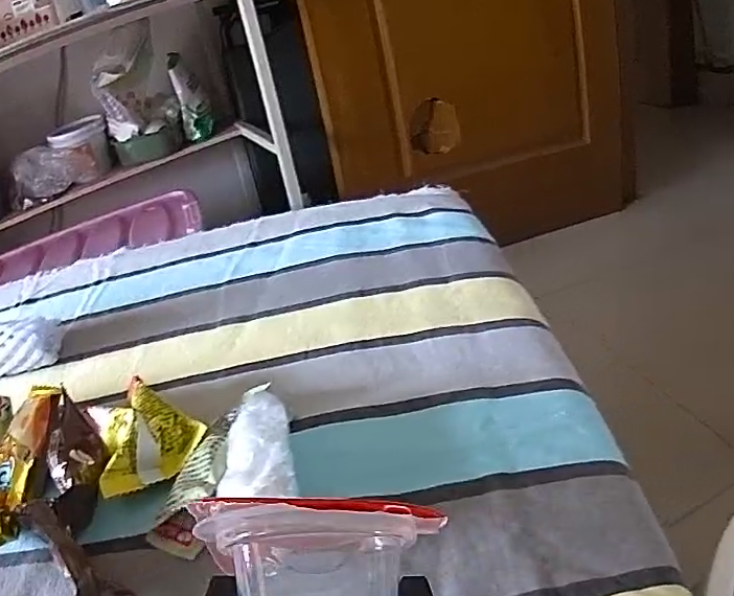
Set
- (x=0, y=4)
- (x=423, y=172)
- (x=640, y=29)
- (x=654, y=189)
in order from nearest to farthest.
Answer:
(x=0, y=4) → (x=423, y=172) → (x=654, y=189) → (x=640, y=29)

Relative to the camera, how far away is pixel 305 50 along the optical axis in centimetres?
119.4

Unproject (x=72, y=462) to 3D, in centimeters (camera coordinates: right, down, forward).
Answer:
(-12.2, 6.4, 24.0)

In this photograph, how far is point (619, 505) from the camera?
20.4 centimetres

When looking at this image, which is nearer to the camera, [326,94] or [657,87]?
[326,94]

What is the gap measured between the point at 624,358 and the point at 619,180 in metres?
0.67

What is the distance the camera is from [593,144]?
1509mm

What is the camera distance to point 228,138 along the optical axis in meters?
1.41

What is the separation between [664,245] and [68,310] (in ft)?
4.58

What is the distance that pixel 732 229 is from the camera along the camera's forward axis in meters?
1.51

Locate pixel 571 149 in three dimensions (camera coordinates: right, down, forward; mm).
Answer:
(491, -376, 1485)

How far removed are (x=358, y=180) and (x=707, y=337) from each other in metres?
0.75

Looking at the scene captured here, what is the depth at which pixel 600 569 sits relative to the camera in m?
0.18

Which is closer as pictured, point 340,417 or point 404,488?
point 404,488

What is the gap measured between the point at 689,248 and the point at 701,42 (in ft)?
6.08

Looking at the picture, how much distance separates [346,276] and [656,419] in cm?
76.4

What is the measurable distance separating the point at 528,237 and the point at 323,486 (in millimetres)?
1385

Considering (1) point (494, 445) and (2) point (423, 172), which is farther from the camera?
(2) point (423, 172)

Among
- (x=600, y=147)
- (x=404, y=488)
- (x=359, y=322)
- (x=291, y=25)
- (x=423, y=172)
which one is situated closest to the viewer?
(x=404, y=488)

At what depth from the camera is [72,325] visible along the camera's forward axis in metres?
0.39

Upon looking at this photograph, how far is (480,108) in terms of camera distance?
53.12 inches

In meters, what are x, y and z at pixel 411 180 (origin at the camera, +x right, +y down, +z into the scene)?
(0.095, -0.251, 1.351)

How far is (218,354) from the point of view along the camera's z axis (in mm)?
327
